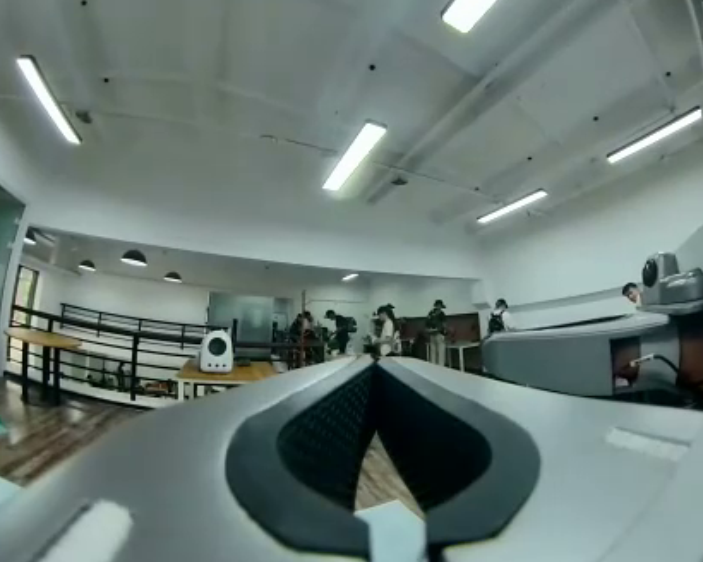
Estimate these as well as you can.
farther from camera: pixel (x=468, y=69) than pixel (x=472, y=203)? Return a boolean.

False

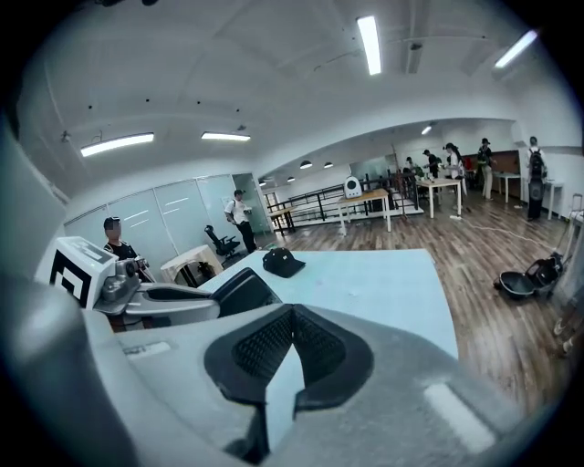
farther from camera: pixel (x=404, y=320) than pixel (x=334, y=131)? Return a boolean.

False

